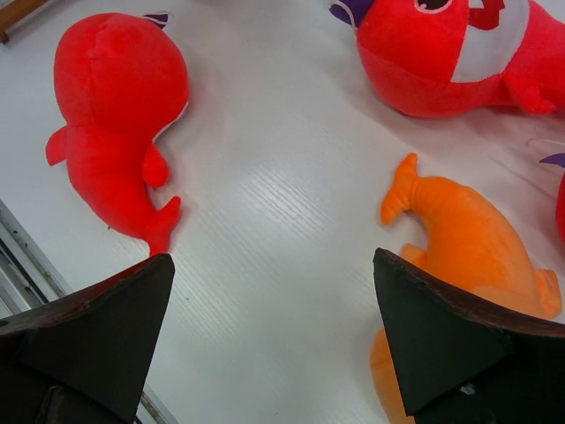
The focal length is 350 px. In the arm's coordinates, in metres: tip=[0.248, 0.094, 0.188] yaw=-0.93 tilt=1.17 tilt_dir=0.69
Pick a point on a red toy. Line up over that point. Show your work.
Red toy: at (122, 90)
Spot straight below the gripper: (305, 290)
Offset right in the image ≈ -0.139 m
Offset up in the image ≈ 0.157 m
Image right, in the arm's axes = (cos(yaw), sin(yaw)) = (cos(-0.93), sin(-0.93)) = (0.598, -0.802)
Image up, in the arm's axes = (-sin(yaw), cos(yaw)) = (0.802, 0.598)
Move = offset right × image right + offset up × image up = -0.139 × (0.598, -0.802) + 0.157 × (0.802, 0.598) = (0.043, 0.205) m
Goal = tip + move = (0.248, 0.094) + (0.043, 0.205) = (0.291, 0.299) m
Distance to move = √(0.043² + 0.205²) = 0.209 m
Lined up before moving (within 0.02 m)? 0.209 ≥ 0.02, so no
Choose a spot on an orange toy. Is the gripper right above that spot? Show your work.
Orange toy: at (478, 253)
Spot straight below the gripper: (305, 290)
Offset right in the image ≈ 0.122 m
Offset up in the image ≈ 0.015 m
Image right, in the arm's axes = (cos(yaw), sin(yaw)) = (cos(-0.93), sin(-0.93)) = (0.598, -0.802)
Image up, in the arm's axes = (-sin(yaw), cos(yaw)) = (0.802, 0.598)
Move = offset right × image right + offset up × image up = 0.122 × (0.598, -0.802) + 0.015 × (0.802, 0.598) = (0.085, -0.089) m
Goal = tip + move = (0.248, 0.094) + (0.085, -0.089) = (0.333, 0.005) m
Distance to move = √(0.085² + (-0.089)²) = 0.123 m
Lined up (within 0.02 m)? 0.123 ≥ 0.02, so no
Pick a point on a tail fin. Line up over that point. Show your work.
Tail fin: at (395, 203)
Spot straight below the gripper: (305, 290)
Offset right in the image ≈ 0.080 m
Offset up in the image ≈ 0.069 m
Image right, in the arm's axes = (cos(yaw), sin(yaw)) = (cos(-0.93), sin(-0.93)) = (0.598, -0.802)
Image up, in the arm's axes = (-sin(yaw), cos(yaw)) = (0.802, 0.598)
Move = offset right × image right + offset up × image up = 0.080 × (0.598, -0.802) + 0.069 × (0.802, 0.598) = (0.103, -0.023) m
Goal = tip + move = (0.248, 0.094) + (0.103, -0.023) = (0.351, 0.071) m
Distance to move = √(0.103² + (-0.023)²) = 0.106 m
Lined up before moving (within 0.02 m)? 0.106 ≥ 0.02, so no
